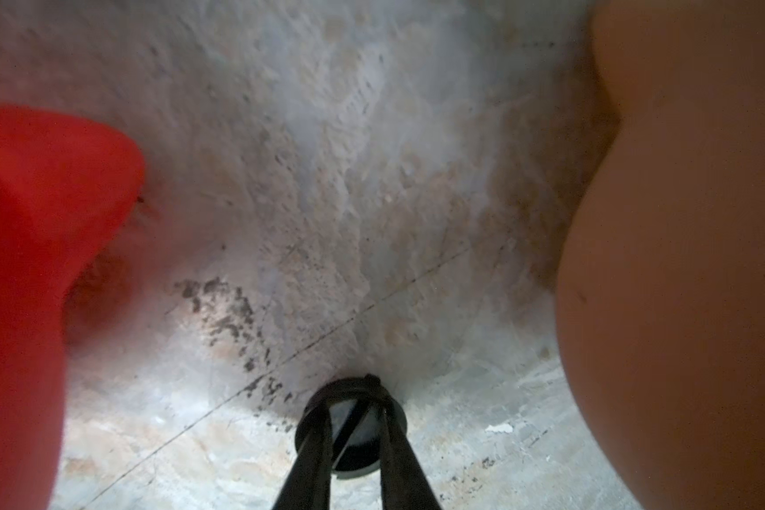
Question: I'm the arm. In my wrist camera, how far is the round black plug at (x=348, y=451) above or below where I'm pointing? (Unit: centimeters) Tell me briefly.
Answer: Just 0.9 cm down.

